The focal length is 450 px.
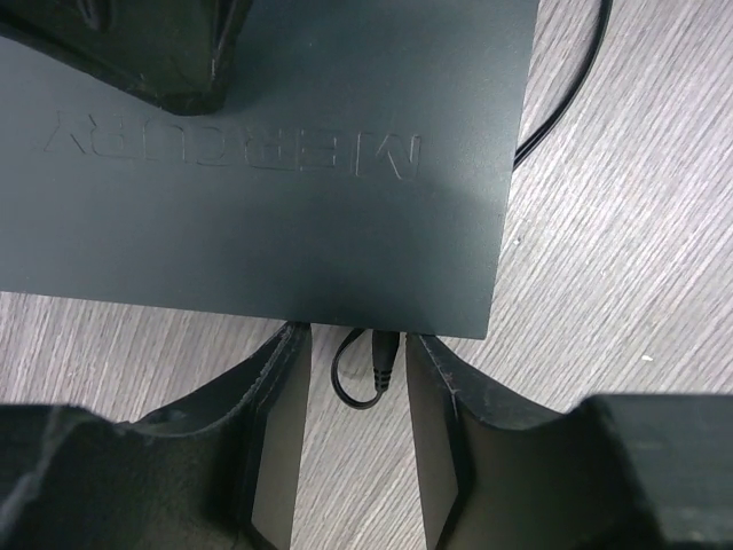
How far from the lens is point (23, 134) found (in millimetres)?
124

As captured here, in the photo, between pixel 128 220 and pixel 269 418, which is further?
pixel 128 220

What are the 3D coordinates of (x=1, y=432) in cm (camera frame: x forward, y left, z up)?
(3.3, 2.7, -1.1)

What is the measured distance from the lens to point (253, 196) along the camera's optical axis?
12.3 centimetres

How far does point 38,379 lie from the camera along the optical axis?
7.01 inches

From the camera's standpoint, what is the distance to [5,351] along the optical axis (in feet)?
0.58

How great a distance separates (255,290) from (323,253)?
0.02 m

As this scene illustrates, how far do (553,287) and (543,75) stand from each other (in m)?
0.07

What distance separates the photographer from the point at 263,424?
0.08 m

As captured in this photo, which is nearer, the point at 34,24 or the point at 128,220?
the point at 34,24

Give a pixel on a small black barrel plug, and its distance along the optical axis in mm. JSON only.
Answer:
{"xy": [385, 358], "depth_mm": 144}

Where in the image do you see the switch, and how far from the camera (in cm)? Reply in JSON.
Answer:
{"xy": [263, 206], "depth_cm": 12.4}

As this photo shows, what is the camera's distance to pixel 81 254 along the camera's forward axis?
13.2cm

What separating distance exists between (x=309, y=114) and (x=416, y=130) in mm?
28

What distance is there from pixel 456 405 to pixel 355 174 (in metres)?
0.07

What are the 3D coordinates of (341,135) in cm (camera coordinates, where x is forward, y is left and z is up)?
(11.7, 0.7, 3.7)

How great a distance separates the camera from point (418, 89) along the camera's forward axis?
0.369 ft

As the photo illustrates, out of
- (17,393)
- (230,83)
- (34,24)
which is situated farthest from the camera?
(17,393)

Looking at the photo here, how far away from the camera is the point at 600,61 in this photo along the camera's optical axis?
13.0 centimetres
